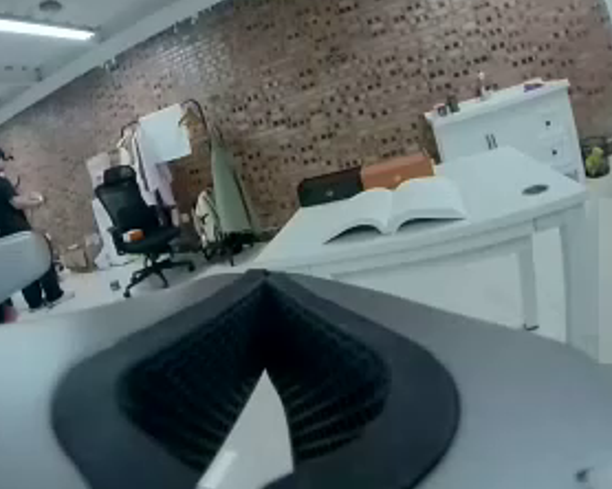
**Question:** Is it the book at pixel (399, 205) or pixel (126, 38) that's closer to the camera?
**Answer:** book at pixel (399, 205)

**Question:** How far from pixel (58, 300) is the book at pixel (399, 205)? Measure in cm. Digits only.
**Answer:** 350

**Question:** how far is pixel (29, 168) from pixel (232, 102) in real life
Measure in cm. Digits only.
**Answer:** 388

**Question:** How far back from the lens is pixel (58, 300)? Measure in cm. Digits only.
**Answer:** 298

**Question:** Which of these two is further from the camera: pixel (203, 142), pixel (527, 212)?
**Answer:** pixel (203, 142)

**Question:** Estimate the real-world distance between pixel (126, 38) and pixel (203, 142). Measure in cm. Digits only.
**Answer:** 158

